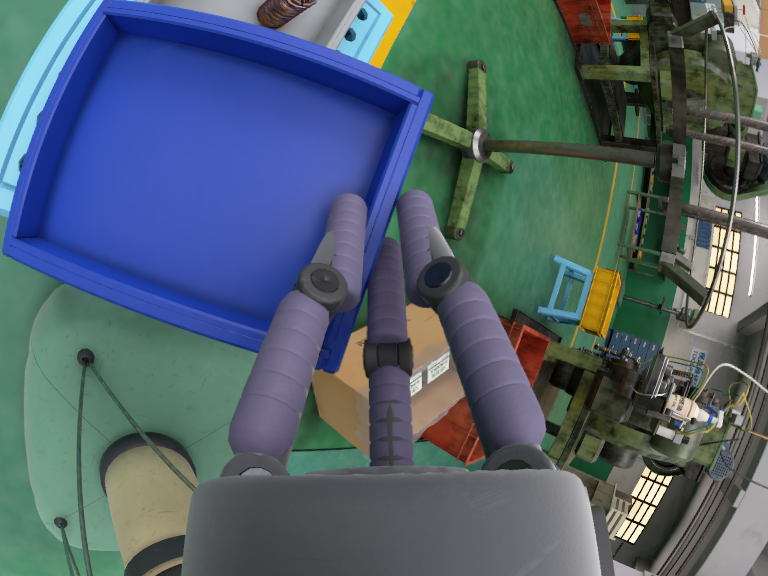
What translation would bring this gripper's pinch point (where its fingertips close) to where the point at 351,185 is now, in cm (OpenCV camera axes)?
(-1.3, -2.4, 1.2)

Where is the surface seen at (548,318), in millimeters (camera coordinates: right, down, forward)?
(1117, 207, 2185)

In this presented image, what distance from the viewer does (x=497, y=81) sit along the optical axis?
1.17 meters

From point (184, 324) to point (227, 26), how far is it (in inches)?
4.56

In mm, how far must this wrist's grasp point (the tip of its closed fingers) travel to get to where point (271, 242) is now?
45

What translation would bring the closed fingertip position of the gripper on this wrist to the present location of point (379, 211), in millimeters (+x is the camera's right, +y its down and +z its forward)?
(-1, -10, -2)

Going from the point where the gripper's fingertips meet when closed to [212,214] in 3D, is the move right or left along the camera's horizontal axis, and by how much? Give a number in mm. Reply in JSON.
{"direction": "left", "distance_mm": 69}

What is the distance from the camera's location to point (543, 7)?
1339 millimetres

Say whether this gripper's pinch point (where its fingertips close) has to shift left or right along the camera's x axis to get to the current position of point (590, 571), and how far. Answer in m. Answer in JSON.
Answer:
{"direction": "right", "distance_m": 0.030}

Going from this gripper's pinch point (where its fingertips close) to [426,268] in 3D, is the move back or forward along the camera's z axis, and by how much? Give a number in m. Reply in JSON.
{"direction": "back", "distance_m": 0.035}

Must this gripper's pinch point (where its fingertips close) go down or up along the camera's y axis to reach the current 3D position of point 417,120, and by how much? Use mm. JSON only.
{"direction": "up", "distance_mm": 47}

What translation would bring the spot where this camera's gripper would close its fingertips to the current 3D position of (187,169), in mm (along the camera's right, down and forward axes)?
(-80, -30, -8)

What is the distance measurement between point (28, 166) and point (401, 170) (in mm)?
157

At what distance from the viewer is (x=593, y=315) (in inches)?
69.89

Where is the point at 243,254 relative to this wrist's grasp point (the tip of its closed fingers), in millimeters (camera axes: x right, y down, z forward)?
(-56, 5, 4)

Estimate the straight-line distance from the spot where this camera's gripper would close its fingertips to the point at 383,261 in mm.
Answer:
9

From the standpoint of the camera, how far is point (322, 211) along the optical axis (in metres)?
0.14

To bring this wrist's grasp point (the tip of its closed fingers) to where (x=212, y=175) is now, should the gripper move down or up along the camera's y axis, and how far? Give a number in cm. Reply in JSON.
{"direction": "up", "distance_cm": 2.7}

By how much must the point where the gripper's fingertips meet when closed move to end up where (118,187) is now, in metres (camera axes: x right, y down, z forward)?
(-0.111, -0.024, -0.016)
